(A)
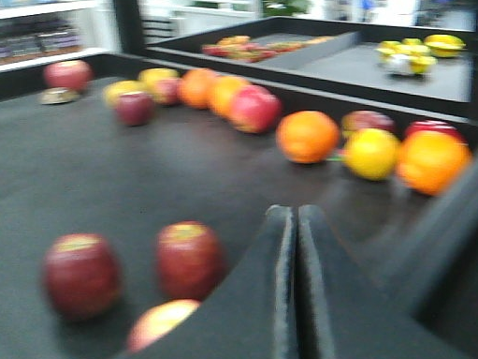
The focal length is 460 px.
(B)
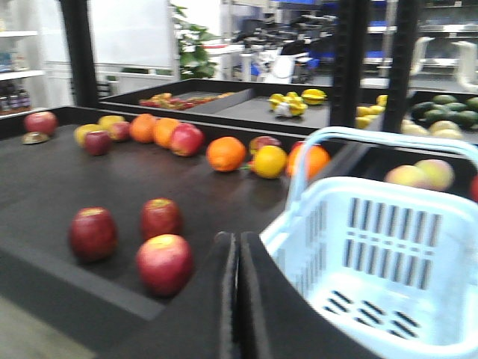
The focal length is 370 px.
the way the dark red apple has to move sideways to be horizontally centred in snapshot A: right.
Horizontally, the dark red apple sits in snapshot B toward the left.
